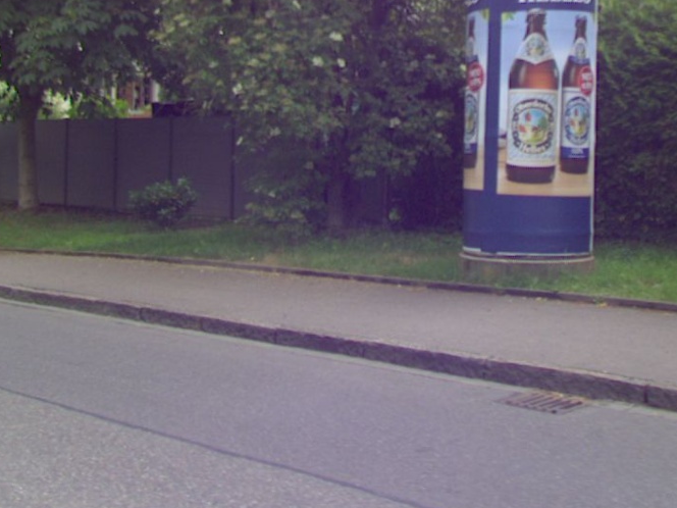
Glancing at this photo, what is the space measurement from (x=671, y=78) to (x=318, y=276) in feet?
16.3

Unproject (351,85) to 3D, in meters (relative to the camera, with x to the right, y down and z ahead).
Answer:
(0.19, -2.42, 14.91)

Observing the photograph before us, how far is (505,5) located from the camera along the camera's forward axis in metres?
10.2

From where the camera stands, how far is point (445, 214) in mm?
15398

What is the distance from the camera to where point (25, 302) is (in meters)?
11.5

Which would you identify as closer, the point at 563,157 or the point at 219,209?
the point at 563,157

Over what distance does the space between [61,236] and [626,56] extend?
403 inches

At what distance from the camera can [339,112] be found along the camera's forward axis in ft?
49.1

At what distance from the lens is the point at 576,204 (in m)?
10.3

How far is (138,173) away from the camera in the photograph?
67.3ft

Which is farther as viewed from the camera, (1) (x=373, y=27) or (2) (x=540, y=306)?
(1) (x=373, y=27)

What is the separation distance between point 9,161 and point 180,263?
11883 mm

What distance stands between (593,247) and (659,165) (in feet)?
8.32

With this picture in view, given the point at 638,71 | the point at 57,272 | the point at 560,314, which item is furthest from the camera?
the point at 57,272

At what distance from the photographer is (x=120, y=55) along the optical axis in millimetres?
16202

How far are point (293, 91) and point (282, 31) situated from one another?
79cm

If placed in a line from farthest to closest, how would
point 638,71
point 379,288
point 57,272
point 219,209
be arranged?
point 219,209, point 57,272, point 638,71, point 379,288

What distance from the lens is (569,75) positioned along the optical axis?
10.2 metres

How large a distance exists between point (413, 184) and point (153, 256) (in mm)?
4056

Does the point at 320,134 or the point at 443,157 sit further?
the point at 443,157

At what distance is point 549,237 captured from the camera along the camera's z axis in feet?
33.6

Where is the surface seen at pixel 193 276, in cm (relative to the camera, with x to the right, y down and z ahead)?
(-177, 26, 1262)

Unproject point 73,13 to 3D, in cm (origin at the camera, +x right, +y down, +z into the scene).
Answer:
(-412, -364, 1572)
